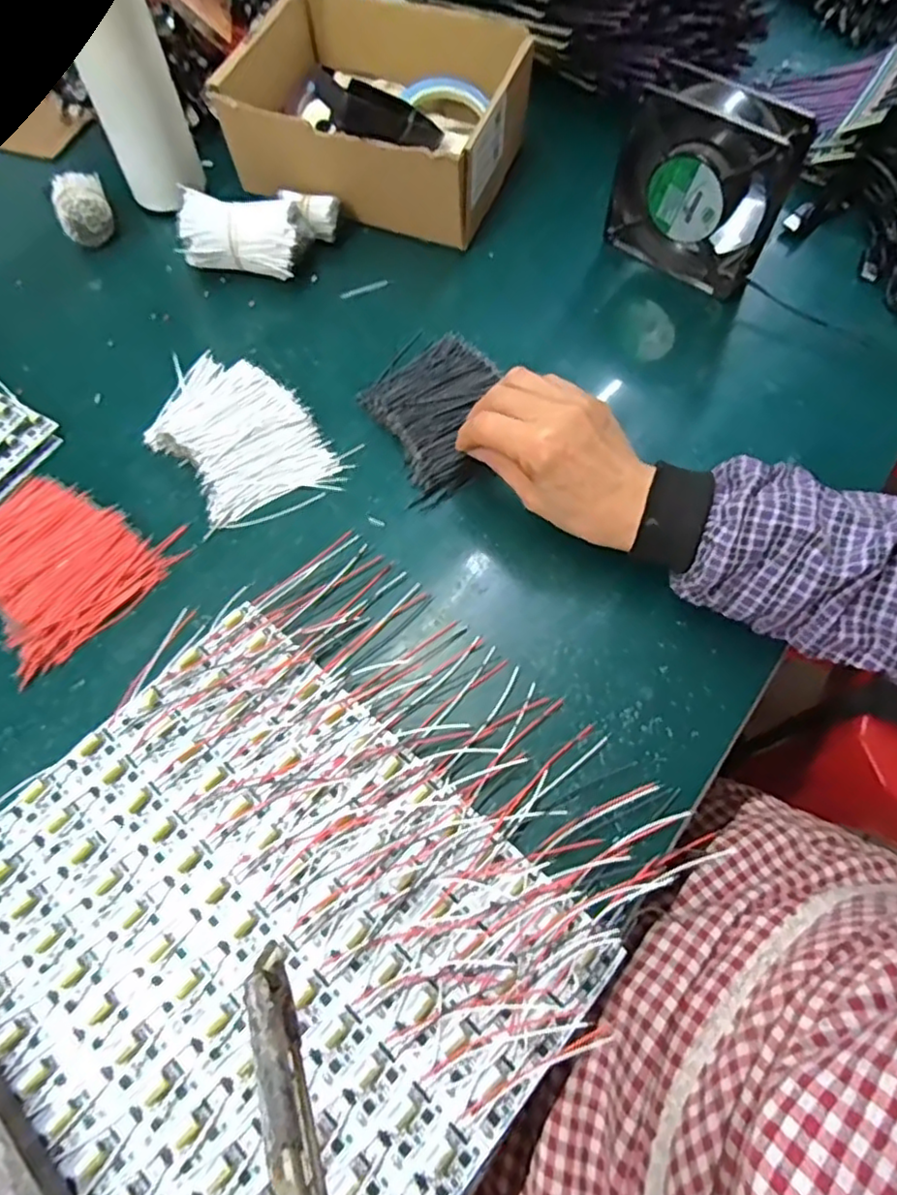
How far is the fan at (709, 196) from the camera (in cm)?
48.9
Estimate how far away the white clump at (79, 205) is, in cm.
54.2
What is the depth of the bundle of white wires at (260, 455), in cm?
45.5
